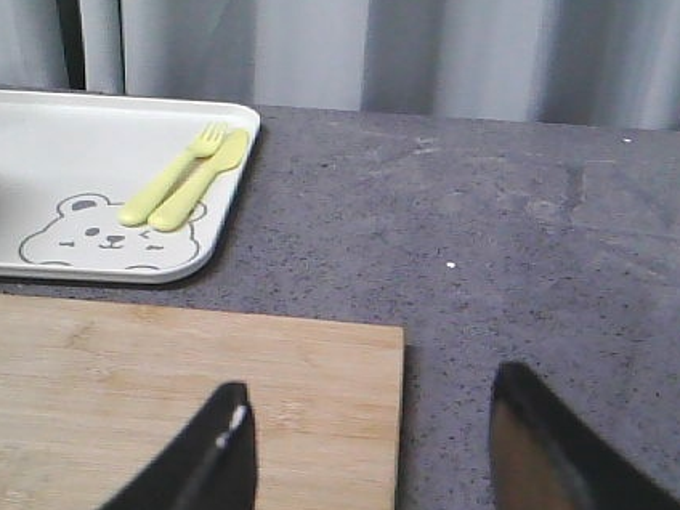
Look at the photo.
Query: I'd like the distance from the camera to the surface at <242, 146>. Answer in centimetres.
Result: Approx. 63.9 centimetres
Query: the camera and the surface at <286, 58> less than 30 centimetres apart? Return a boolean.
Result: False
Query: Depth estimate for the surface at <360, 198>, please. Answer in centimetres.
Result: Approx. 59.6 centimetres
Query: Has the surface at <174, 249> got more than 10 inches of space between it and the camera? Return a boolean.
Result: True
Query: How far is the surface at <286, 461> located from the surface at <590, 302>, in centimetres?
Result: Approx. 23.3 centimetres
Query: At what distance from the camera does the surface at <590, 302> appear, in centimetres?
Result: Approx. 49.4 centimetres
